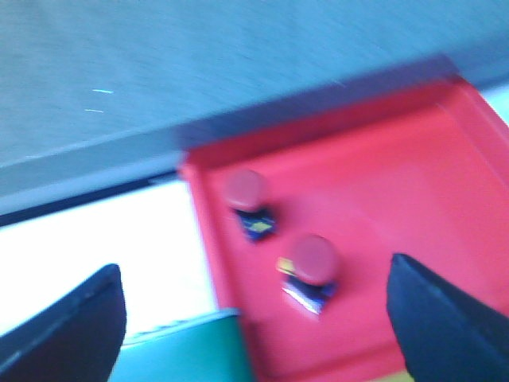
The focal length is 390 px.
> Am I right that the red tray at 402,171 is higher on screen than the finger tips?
Yes.
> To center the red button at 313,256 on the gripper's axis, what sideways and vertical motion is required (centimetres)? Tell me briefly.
Move the gripper 4.2 cm right and 8.3 cm down.
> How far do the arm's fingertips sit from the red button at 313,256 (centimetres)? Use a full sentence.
The gap from the gripper tips to the red button at 313,256 is around 18.1 cm.
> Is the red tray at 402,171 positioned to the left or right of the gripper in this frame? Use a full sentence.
To grasp the red tray at 402,171, the jaws have to slide right.
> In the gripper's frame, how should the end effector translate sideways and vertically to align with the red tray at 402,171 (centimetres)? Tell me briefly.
Go 15.2 cm right and 6.3 cm down.
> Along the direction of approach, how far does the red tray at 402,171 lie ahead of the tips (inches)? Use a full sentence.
Ignoring sideways offset, the red tray at 402,171 is ahead of the fingertips along the tool axis by 11.5 in.
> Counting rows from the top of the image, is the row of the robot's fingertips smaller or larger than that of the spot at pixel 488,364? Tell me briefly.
The row number is smaller for the robot's fingertips.
